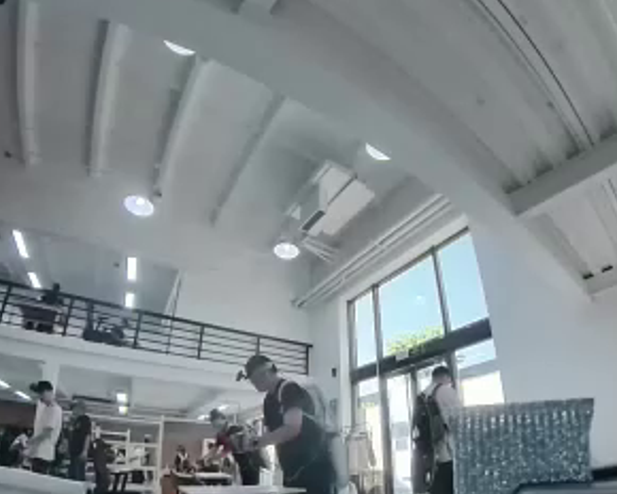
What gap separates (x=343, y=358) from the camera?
19.105 ft

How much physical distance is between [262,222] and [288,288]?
159.8cm

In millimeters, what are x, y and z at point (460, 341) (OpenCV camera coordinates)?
(2144, 1269, 4033)

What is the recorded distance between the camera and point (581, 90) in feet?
4.327

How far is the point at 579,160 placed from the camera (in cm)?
155.3

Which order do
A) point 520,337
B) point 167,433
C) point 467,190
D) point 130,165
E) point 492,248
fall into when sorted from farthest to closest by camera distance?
point 130,165, point 167,433, point 492,248, point 520,337, point 467,190

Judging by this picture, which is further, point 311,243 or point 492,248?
point 311,243

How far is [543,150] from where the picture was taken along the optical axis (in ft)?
5.564

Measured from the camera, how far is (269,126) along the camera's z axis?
4.685 m

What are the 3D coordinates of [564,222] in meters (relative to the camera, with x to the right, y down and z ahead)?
(2.028, -0.317, 2.157)

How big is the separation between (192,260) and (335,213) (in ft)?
9.318

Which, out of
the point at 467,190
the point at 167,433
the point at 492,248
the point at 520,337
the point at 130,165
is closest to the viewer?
the point at 467,190

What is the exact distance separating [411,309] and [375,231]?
1448mm

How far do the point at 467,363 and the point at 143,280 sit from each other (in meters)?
5.758

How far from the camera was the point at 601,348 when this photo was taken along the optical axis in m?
2.274

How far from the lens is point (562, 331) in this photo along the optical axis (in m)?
2.687

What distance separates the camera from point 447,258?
4.804 meters

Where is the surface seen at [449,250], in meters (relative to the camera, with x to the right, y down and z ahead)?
(2.221, -0.022, 4.826)

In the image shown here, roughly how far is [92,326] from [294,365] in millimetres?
3971

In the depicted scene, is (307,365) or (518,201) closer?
(518,201)

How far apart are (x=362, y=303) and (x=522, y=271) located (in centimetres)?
336.5

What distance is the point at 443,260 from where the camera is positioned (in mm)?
4877

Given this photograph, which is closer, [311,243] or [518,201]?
[518,201]
